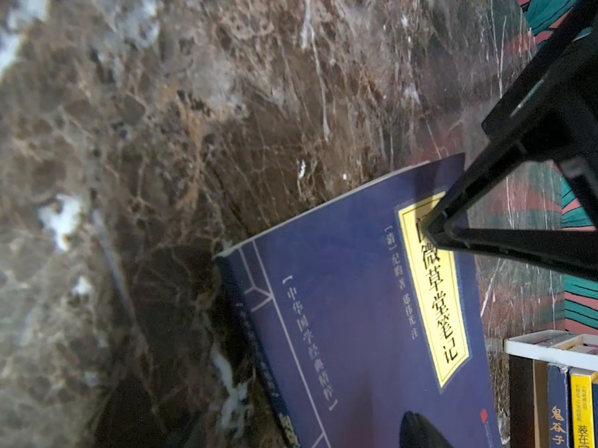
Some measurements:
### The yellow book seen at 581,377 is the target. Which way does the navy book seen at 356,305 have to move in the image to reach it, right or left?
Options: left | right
right

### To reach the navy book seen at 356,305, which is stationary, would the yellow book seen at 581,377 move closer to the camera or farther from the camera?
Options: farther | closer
closer

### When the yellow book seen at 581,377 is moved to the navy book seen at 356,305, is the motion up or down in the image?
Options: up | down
up

